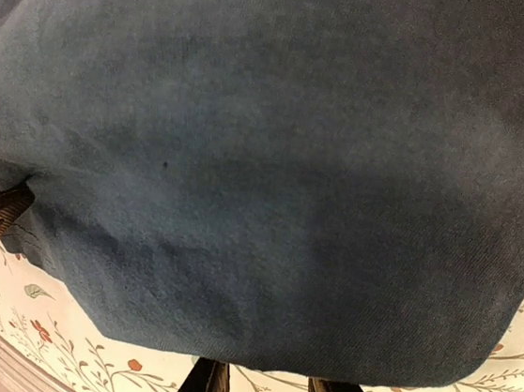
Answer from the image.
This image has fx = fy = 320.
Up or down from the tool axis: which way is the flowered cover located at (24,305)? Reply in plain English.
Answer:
It's down.
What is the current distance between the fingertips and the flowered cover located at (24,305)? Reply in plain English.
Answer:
Estimated at 6.2 inches.
